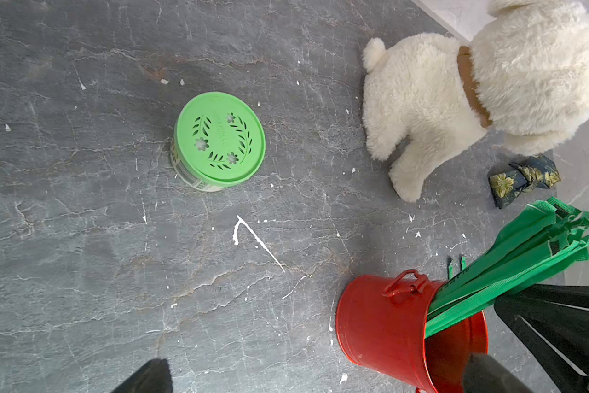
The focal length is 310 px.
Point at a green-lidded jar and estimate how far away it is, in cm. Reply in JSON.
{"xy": [219, 139], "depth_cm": 23.3}
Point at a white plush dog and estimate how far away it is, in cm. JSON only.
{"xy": [476, 91], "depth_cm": 31.2}
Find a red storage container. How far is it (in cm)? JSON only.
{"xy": [385, 331], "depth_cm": 27.0}
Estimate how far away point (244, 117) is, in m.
0.247
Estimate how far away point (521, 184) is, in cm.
56.0
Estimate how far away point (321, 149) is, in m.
0.348
